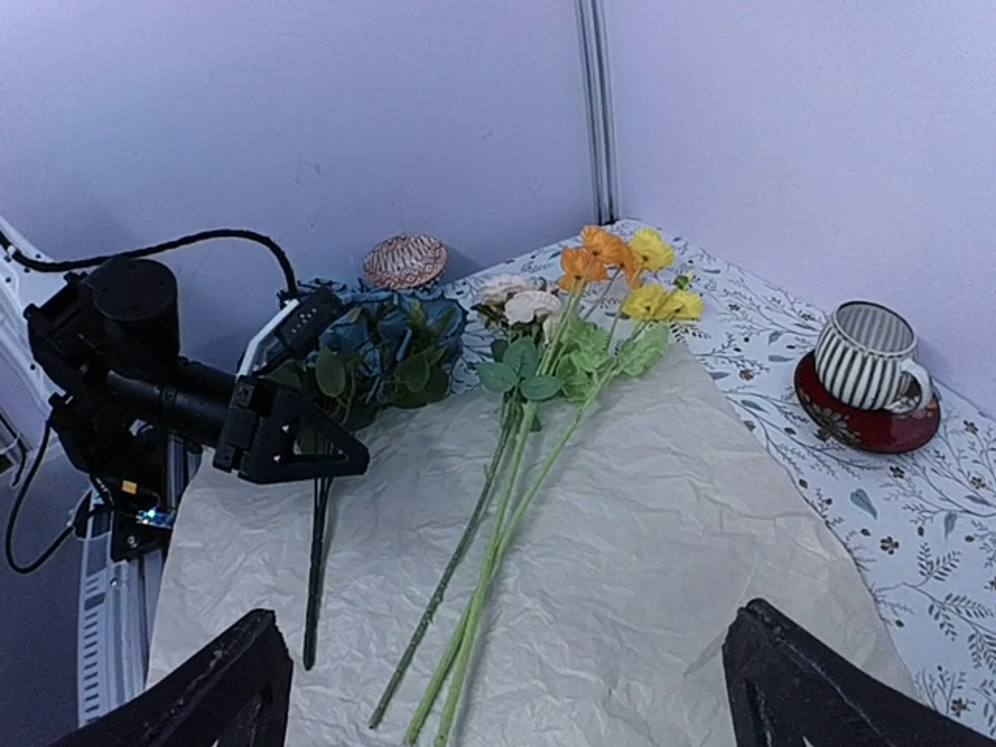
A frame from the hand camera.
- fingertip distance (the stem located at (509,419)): 39 centimetres
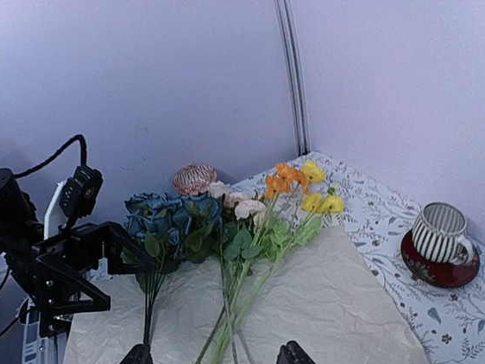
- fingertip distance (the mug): 45 centimetres
